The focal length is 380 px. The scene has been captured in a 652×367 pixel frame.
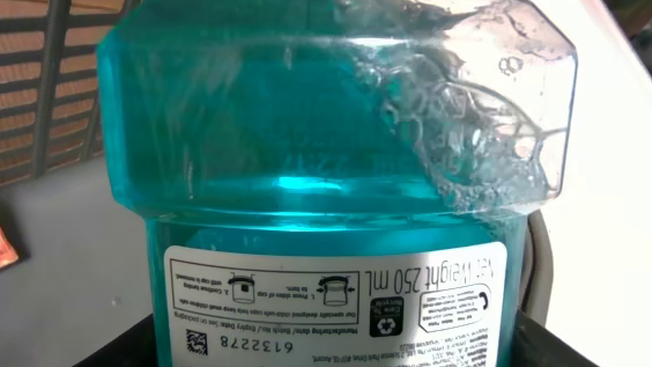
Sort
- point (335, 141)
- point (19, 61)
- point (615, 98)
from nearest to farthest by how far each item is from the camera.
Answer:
point (335, 141) → point (19, 61) → point (615, 98)

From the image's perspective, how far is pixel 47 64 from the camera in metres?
0.241

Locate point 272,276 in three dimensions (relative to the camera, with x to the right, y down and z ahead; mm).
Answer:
(-8, 15, 59)

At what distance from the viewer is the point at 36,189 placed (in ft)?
0.984

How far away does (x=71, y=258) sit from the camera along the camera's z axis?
29.6 cm

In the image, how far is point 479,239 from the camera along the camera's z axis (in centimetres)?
6.2

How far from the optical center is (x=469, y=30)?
6.1 cm

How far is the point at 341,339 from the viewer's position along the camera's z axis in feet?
0.196

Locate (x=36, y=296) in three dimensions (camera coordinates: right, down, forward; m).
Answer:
(-0.211, 0.083, 0.273)

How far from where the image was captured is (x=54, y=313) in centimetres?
27.6

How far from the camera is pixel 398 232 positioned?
59 millimetres

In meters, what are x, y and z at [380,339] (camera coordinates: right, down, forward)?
(0.009, 0.025, 0.060)

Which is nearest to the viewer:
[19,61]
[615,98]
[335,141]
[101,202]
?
[335,141]

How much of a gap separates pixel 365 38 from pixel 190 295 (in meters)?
0.050

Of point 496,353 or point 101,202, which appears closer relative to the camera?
point 496,353

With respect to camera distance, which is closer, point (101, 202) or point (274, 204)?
point (274, 204)

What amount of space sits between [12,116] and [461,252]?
31.5cm

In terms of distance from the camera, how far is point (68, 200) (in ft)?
1.021

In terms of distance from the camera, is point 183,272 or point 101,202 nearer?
point 183,272

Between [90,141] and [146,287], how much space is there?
13.4 cm

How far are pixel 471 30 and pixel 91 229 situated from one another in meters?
0.341

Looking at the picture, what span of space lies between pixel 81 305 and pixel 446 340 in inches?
12.38

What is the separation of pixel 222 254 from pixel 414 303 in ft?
0.104
